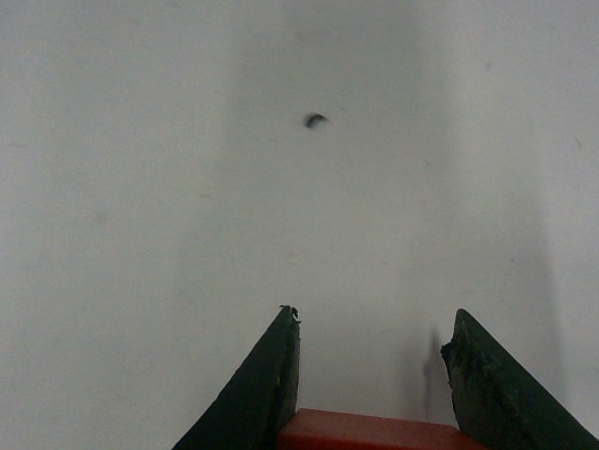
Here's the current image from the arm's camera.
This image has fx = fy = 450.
what is distance of the point at [170, 150] to the camera

approx. 5.7 in

Distance from the point at [191, 71] to the white tabletop located at [187, 167]?

approx. 1.3 in

What's the z-distance of the white tabletop located at [187, 167] from the camera?

approx. 5.6 in

Which is farther out, the point at [438, 248] or the point at [197, 142]?

the point at [197, 142]

How much further from the camera does the point at [53, 141] appear to be than the point at [138, 322]?

approx. 0.8 in

What's the camera's distance to the point at [476, 65]?

approx. 5.4 in

How much distance separates the camera from the point at [191, 71]?

approx. 6.0 in

